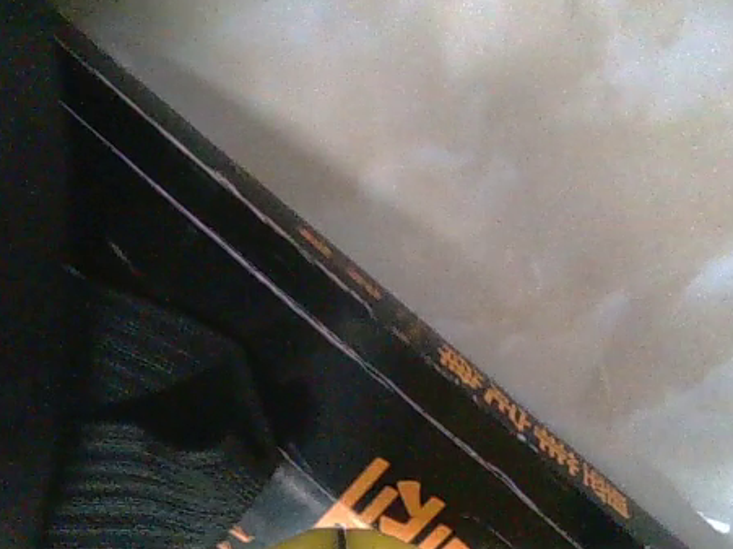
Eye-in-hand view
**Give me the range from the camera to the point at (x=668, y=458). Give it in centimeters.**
The range from the camera to the point at (x=668, y=458) is 10.1 centimeters.

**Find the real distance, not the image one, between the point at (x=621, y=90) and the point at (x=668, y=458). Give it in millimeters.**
The distance of the point at (x=621, y=90) from the point at (x=668, y=458) is about 57 millimeters.

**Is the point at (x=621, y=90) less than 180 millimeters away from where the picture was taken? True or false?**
True.

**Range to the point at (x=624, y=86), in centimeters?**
The camera sees the point at (x=624, y=86) at a depth of 9.4 centimeters.

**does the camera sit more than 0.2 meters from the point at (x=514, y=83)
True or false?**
False.

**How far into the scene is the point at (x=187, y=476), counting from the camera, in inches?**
The point at (x=187, y=476) lies at roughly 4.0 inches from the camera.

